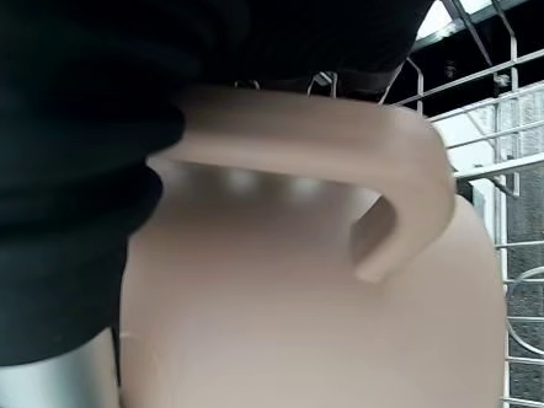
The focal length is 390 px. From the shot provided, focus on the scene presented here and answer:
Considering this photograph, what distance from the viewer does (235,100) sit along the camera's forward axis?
2.58 inches

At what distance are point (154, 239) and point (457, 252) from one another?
3.04 inches

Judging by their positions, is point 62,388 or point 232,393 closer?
point 62,388

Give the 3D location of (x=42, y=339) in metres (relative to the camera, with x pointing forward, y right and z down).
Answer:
(0.062, -0.039, 0.023)

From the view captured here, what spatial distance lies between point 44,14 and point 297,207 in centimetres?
6.9

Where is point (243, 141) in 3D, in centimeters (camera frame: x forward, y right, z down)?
(6.1, -0.5, -1.0)

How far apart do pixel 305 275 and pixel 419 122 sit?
0.151 ft

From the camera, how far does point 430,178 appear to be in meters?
0.062

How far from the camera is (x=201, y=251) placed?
0.097 meters

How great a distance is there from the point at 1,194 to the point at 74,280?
0.018 m

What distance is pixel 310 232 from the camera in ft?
0.323

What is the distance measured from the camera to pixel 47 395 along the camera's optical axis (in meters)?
0.067

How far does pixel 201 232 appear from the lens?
9.9 centimetres

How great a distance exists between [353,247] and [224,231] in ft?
0.107

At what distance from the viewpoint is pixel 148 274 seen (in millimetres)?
97

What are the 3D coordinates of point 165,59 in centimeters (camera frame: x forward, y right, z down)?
(5.4, -1.5, -1.9)

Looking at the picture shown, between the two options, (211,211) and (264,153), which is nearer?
(264,153)

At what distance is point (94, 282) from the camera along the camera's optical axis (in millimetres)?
63

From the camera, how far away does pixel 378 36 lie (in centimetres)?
7.4

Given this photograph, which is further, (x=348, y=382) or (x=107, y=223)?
(x=348, y=382)
